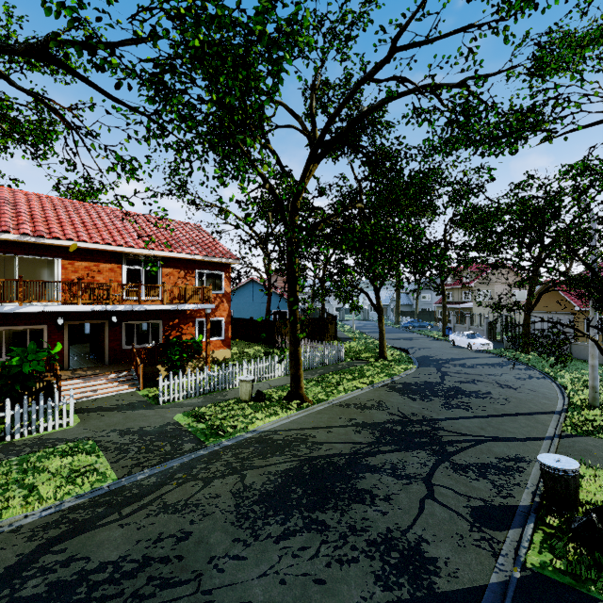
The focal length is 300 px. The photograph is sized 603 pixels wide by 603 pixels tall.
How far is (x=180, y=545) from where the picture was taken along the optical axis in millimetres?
5164

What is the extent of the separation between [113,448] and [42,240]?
32.9 ft

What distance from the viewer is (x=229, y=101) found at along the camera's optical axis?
529 centimetres

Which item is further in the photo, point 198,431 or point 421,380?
point 421,380

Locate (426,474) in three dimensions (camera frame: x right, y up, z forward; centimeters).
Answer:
(302, -418, 729)

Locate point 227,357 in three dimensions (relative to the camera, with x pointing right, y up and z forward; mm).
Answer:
(-4933, -3739, 20109)

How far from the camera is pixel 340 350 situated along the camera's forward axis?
20.5 metres

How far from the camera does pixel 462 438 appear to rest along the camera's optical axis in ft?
30.1

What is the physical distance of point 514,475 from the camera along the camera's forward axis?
7.27 meters

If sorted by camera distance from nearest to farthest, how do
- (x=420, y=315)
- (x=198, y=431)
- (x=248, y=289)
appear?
(x=198, y=431)
(x=248, y=289)
(x=420, y=315)

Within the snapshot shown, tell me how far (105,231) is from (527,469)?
64.3 ft

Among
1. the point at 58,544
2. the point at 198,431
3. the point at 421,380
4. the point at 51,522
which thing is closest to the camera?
the point at 58,544

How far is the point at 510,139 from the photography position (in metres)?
6.88

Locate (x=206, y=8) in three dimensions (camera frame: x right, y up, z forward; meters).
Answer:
(-1.63, 5.04, 5.19)

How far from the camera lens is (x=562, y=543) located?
16.7 feet

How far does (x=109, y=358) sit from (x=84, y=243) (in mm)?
5728

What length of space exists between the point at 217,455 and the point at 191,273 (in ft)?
41.1

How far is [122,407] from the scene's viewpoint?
11.4 metres

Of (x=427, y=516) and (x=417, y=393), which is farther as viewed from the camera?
(x=417, y=393)

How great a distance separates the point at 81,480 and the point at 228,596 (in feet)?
15.5

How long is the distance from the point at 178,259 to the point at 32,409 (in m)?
10.4

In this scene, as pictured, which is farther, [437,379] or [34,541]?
[437,379]

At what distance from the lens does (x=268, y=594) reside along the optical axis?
4.29m
